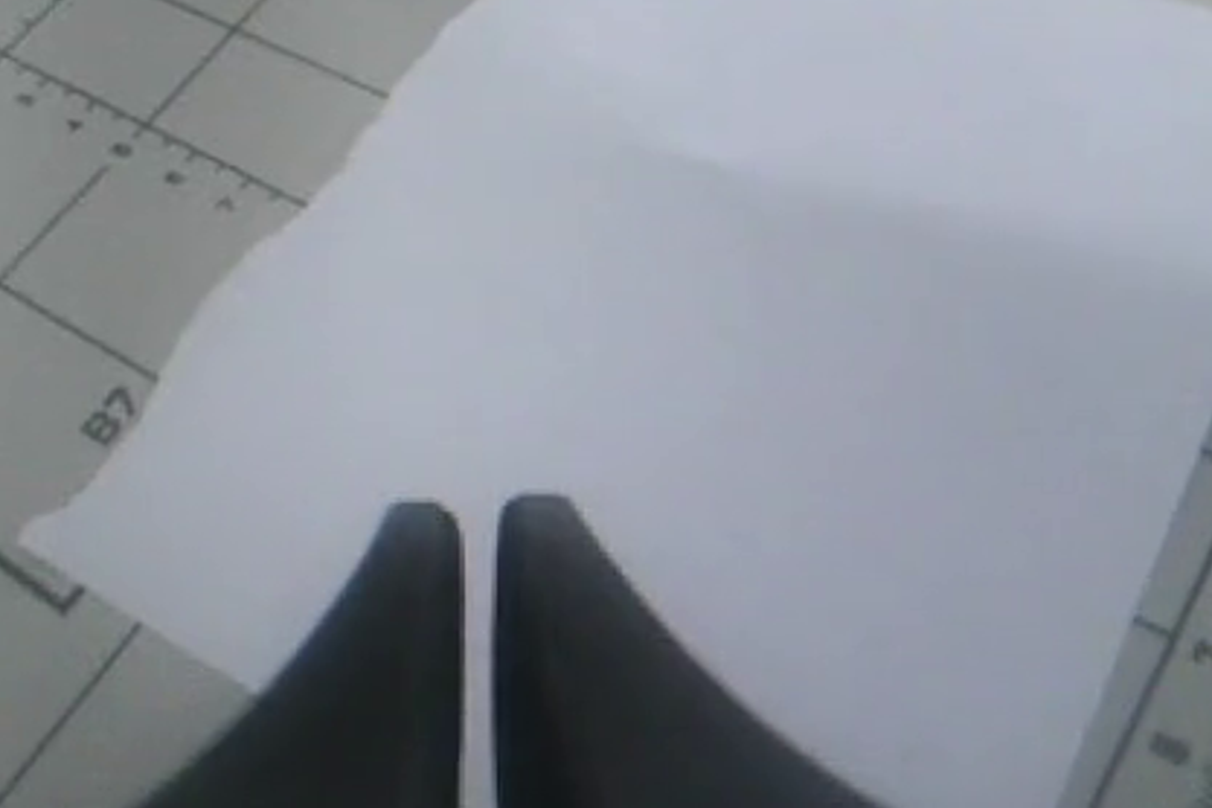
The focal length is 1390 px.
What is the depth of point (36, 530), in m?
0.17
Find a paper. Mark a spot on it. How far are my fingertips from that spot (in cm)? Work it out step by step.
Where the fingertips would meet: at (459, 607), depth ~ 12.1 cm
Paper: at (774, 289), depth ~ 16.4 cm
Ahead = object depth - fingertip depth = 16.4 - 12.1 = 4.3 cm
Right of the fingertips ~ 3.7 cm
Down from the fingertips ~ -2.7 cm
Straight-line distance = sqrt(ahead**2 + right**2 + down**2) = sqrt(4.3**2 + 3.7**2 + (-2.7)**2) = 6.3 cm
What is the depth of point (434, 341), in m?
0.17
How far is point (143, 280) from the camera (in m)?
0.18
